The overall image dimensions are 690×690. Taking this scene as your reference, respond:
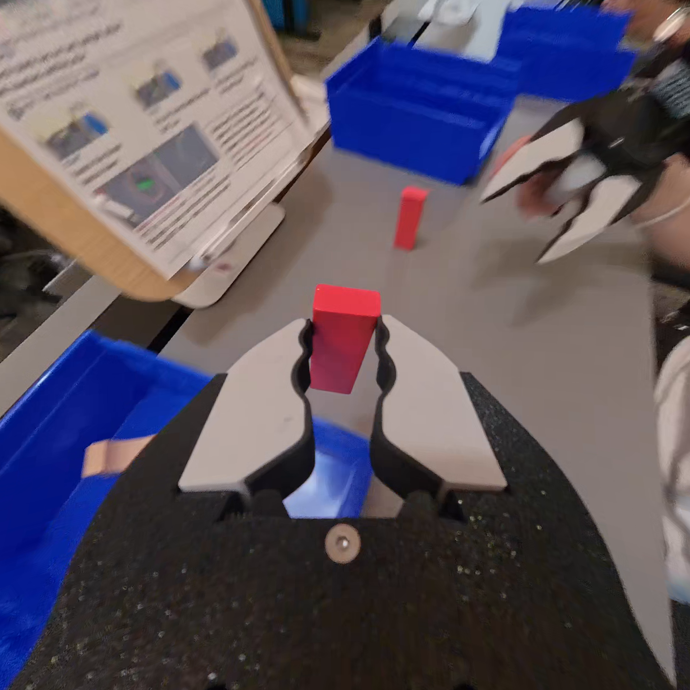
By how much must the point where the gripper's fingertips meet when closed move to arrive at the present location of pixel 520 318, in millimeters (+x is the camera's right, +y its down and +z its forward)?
(238, -26, 248)

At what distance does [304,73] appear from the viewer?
2.303 meters

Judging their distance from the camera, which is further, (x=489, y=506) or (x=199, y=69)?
(x=199, y=69)

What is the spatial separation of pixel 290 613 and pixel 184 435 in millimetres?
47

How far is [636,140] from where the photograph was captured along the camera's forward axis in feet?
0.797

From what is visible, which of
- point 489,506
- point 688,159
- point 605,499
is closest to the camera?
point 489,506

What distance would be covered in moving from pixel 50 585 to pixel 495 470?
392 mm

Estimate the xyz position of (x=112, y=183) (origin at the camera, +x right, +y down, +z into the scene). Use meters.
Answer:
(-0.201, -0.140, 0.251)

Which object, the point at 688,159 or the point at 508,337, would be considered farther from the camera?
the point at 688,159

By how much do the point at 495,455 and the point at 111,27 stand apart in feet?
1.318

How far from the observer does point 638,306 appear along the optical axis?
1.300 ft

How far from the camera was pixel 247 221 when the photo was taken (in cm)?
33.4

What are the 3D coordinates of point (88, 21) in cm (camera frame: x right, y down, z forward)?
(-20.0, -25.2, 22.6)

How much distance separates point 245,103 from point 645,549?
0.617 m

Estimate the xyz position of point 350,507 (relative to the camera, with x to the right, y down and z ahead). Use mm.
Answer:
(5, 138, 247)

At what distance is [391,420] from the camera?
7.6 centimetres

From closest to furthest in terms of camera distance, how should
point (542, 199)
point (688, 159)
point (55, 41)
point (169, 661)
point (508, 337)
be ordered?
point (169, 661)
point (55, 41)
point (542, 199)
point (508, 337)
point (688, 159)

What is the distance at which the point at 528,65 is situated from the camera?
0.666 m

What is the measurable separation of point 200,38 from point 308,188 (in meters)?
0.248

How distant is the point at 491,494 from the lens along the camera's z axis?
0.198 ft

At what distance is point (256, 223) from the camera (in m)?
0.476

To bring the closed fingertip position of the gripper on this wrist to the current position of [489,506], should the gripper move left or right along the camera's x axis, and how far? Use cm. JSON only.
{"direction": "right", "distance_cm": 2.9}

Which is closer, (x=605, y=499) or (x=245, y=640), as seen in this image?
(x=245, y=640)

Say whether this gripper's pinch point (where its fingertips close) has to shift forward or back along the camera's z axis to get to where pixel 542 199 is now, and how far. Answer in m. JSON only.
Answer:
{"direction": "forward", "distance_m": 0.179}

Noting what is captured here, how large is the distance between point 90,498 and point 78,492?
0.015 metres

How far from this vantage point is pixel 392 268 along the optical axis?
1.427 ft

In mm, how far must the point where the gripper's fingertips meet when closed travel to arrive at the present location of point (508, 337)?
317
